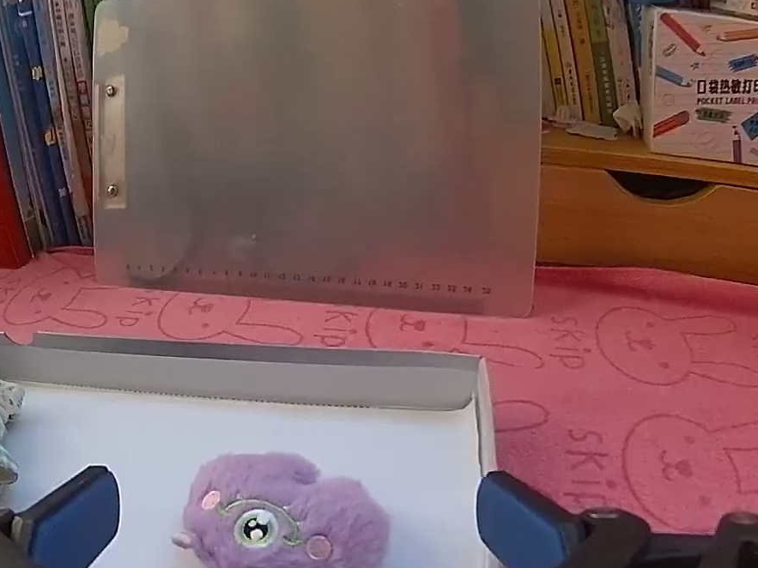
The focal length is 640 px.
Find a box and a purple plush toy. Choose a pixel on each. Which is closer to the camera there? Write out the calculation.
Box: pixel (728, 84), depth ≈ 31.5 cm
Purple plush toy: pixel (279, 534), depth ≈ 21.4 cm
Depths: 21.4 < 31.5
Answer: purple plush toy
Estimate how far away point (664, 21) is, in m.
0.312
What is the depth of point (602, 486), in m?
0.257
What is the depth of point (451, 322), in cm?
38.1
